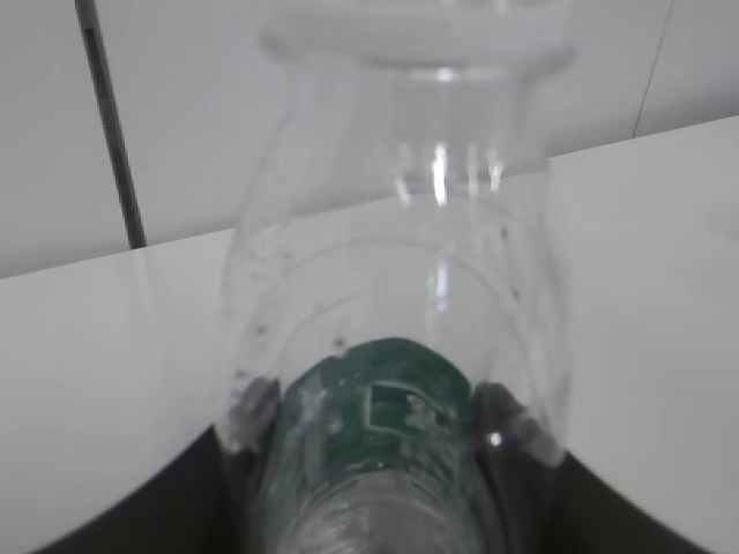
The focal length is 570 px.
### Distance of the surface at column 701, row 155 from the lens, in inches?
About 17.3 in

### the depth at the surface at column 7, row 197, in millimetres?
About 272 mm

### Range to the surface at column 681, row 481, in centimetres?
About 19.3 cm

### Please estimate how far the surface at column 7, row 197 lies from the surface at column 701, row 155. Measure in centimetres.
About 46.1 cm

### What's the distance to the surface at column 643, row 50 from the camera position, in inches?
About 17.4 in

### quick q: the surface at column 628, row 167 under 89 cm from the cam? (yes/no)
Yes

